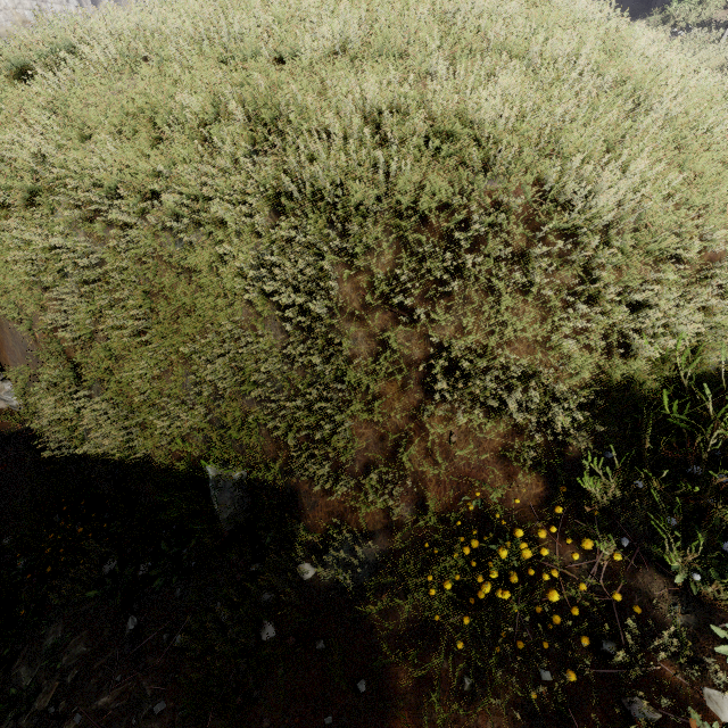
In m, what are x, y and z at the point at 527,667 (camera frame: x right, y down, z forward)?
(0.81, 1.51, 1.81)

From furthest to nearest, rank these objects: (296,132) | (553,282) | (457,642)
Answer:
(296,132) → (553,282) → (457,642)

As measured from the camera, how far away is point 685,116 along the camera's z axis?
8.17 feet

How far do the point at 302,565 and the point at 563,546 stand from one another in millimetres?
1662

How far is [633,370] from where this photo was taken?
2289 mm

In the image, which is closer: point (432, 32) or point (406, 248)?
point (406, 248)

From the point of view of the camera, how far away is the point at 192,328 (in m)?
2.94

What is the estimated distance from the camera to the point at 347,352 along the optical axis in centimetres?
252

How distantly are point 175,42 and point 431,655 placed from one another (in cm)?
466

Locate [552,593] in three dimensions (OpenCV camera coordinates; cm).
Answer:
(97, 118, 187)

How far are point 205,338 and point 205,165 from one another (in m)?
1.28

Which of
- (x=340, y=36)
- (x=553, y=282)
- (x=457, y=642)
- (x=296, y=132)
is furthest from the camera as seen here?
(x=340, y=36)

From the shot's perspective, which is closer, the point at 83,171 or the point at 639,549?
the point at 639,549

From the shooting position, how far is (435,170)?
2387mm

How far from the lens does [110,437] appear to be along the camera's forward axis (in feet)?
11.2

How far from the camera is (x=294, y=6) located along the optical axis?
2.89 m

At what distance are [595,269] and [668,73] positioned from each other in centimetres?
179

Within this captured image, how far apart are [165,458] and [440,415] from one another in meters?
2.34

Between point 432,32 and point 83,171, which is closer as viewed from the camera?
point 432,32

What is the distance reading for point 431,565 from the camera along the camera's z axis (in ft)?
7.23

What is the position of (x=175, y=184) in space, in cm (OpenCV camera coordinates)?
(-139, -132, 269)

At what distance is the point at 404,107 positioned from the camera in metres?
2.37

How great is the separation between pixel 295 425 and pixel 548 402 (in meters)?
1.77
